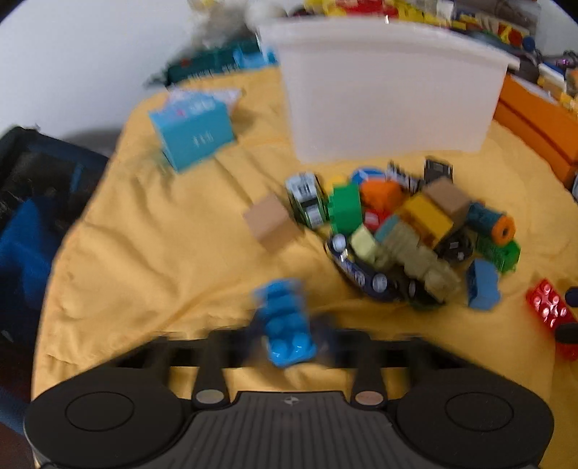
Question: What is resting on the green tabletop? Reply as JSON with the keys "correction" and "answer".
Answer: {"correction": "The tabletop is light brown wood, not green.", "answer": "A pile of small colourful blocks, a light blue block and a large white box, among other things."}

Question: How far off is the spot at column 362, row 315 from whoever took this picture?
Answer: 0.161 metres.

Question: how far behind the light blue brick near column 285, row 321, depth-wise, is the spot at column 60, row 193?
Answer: 0.401 metres.

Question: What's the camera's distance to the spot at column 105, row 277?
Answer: 0.192 metres.

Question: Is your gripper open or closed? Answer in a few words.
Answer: Closed around an object

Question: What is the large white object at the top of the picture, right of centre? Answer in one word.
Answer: Box

